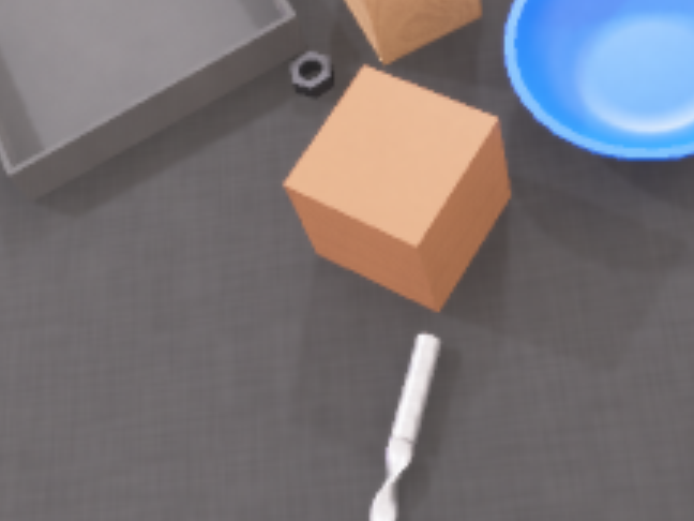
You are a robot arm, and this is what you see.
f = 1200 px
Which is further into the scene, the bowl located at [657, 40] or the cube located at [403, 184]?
the bowl
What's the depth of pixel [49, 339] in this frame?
about 379 mm
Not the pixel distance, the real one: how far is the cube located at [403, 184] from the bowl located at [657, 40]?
about 105 mm
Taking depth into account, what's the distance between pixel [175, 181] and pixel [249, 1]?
about 72 mm
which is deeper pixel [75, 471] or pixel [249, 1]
pixel [249, 1]
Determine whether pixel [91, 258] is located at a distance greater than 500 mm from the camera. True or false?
false
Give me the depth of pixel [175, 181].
about 396 mm
